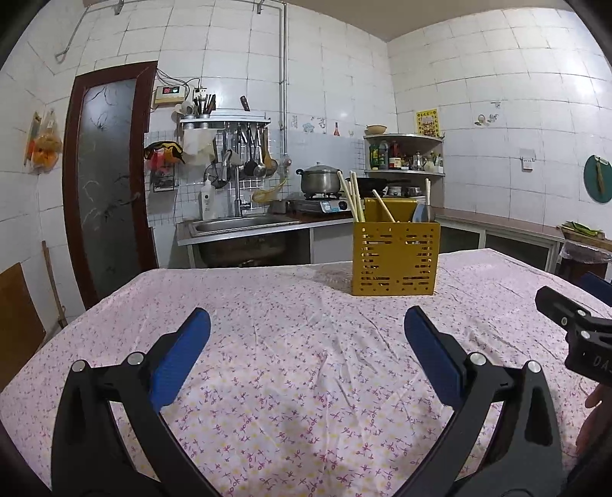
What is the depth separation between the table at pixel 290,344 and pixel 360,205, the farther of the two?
15.5 cm
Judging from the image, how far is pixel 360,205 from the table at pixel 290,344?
27.6 cm
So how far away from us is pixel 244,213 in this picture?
145.6 cm
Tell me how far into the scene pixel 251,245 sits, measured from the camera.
108.4 cm
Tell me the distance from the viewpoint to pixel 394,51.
185.9 cm
